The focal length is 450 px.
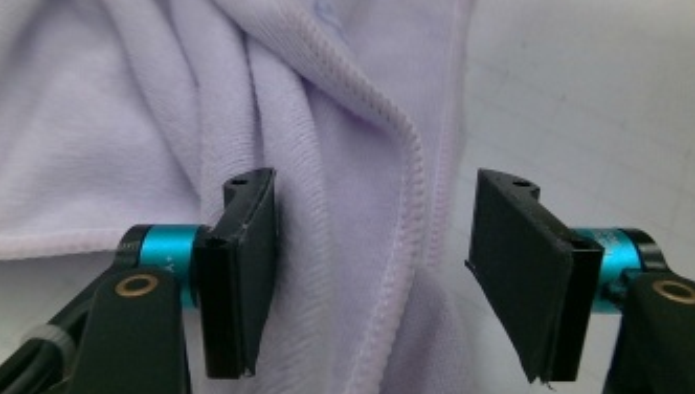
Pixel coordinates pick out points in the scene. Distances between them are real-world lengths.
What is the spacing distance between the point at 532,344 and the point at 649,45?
18.6cm

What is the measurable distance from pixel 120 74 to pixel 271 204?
0.266ft

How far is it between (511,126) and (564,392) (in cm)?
8.9

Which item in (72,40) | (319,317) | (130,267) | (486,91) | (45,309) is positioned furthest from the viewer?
(486,91)

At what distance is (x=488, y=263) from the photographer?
9.5 centimetres

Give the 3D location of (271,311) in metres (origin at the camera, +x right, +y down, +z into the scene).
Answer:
(-0.016, 0.024, 0.095)

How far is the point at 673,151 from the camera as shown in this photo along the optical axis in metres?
0.17

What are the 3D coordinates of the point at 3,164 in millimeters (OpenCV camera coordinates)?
(-82, -8, 103)

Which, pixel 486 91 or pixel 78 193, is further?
pixel 486 91

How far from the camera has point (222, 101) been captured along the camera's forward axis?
12.7cm

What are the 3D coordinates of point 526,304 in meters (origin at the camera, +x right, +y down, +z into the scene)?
(0.031, 0.019, 0.080)

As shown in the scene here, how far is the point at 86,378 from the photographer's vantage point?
0.05 meters

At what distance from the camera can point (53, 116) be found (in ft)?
0.38

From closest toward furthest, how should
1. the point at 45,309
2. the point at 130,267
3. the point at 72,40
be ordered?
the point at 130,267 → the point at 45,309 → the point at 72,40

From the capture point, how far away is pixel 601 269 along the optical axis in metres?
0.07

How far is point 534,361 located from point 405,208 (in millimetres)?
48

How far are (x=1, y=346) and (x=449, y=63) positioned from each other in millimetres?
166

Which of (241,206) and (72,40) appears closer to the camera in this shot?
(241,206)

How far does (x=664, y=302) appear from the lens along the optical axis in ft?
0.21

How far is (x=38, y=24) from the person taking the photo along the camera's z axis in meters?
0.13

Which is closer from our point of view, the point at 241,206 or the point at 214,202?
the point at 241,206

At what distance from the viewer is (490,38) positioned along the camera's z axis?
193mm
